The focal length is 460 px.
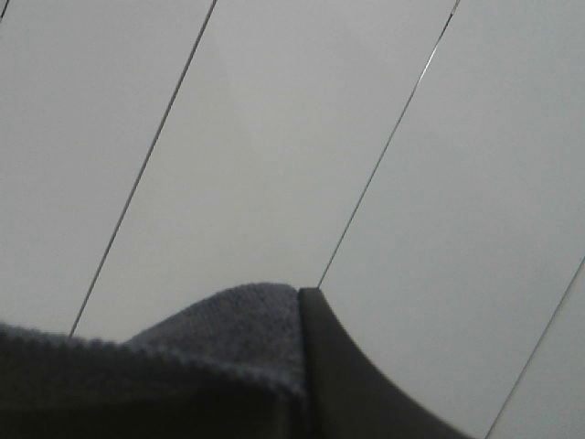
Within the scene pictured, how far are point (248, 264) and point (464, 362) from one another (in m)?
0.414

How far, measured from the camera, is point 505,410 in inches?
32.93

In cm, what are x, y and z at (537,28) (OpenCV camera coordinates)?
(36.4, -26.1, 68.8)

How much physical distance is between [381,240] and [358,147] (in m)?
0.156

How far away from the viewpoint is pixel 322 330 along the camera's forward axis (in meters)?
0.091

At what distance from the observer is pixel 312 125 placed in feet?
2.242

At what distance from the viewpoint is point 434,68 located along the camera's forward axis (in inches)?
27.02

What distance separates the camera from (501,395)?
2.690ft

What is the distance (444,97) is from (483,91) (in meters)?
0.062

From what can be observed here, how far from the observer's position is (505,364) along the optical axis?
809mm

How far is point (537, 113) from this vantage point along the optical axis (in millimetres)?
721

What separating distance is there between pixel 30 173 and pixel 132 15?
0.859 ft

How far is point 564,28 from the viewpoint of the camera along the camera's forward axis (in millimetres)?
692

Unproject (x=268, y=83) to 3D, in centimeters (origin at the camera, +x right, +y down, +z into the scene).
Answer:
(-3.5, -17.3, 66.1)

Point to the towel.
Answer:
(219, 338)
